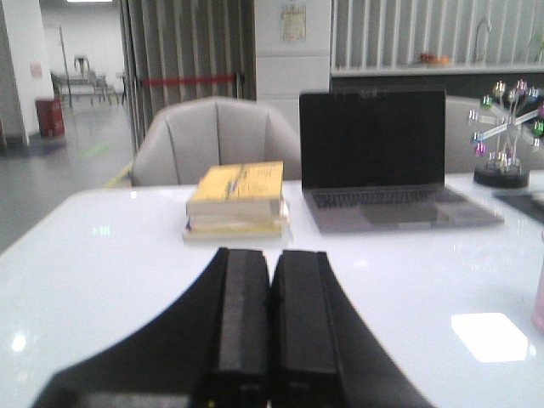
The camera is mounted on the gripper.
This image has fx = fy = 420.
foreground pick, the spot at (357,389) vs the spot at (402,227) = spot at (357,389)
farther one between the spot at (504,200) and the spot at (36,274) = spot at (504,200)
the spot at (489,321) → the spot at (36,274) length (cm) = 54.2
